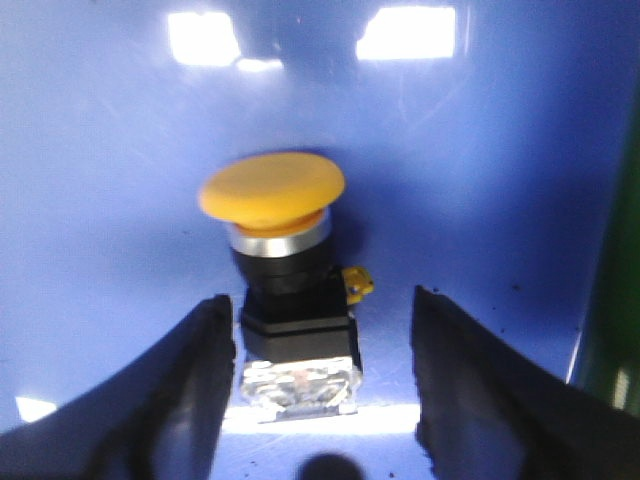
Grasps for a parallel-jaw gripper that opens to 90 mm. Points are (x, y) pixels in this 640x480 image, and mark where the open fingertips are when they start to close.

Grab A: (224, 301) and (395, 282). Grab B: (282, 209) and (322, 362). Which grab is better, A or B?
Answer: A

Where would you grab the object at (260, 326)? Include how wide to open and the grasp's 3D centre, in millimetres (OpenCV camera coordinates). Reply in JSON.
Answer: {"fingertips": [[214, 294], [405, 273]], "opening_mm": 62, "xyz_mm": [-4, 21, 156]}

